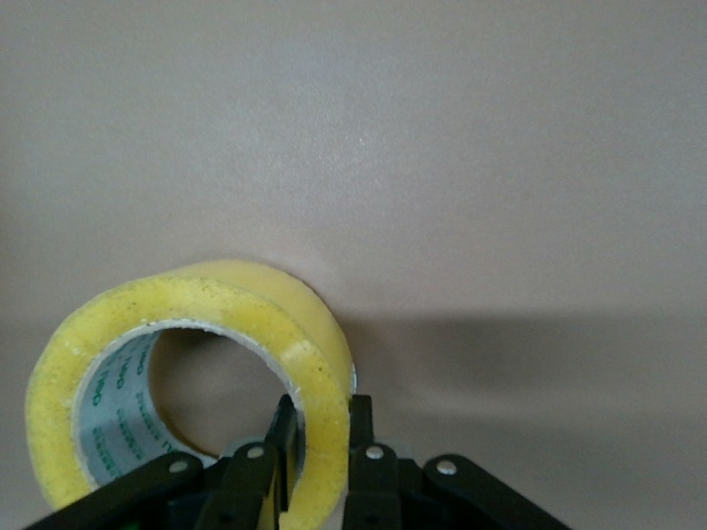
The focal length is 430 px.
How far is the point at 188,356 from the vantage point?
0.203m

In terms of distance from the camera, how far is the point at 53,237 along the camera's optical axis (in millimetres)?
211

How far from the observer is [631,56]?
178 millimetres

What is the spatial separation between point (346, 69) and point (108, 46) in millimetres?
117

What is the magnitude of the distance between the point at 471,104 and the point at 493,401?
0.430ft

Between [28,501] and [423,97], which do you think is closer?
[423,97]

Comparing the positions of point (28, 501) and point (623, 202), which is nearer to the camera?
point (623, 202)

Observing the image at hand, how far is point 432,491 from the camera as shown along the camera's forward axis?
0.106 m

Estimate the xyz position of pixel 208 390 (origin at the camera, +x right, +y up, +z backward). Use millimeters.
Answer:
(-71, -59, -203)

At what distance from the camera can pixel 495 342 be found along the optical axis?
18.8 centimetres

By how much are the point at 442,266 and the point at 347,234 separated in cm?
4.5

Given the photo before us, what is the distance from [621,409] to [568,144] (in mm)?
116

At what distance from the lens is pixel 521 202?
185mm

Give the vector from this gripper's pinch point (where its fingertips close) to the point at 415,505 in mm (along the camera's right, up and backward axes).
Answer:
(26, 0, 57)

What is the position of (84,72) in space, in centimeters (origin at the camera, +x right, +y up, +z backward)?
(-13.3, 9.5, -20.6)

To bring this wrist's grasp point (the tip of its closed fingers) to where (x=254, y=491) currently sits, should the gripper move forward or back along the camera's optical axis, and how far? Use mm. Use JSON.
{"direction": "back", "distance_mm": 68}

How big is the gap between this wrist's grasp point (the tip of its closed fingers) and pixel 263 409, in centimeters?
5.1

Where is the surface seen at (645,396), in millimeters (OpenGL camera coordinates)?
(124, -56, -181)

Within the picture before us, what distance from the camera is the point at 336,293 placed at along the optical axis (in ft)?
0.641

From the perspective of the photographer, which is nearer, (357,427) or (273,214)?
(357,427)

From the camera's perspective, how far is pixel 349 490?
0.102 m

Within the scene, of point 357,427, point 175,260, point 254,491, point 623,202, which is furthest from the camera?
point 175,260

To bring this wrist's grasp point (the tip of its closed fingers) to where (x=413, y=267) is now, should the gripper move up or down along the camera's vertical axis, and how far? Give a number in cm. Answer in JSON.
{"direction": "up", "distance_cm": 5.9}

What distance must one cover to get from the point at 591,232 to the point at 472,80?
0.274ft

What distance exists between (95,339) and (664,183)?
0.227m

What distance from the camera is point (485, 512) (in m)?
0.093

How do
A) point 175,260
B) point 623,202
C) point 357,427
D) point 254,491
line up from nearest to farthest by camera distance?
point 254,491 < point 357,427 < point 623,202 < point 175,260
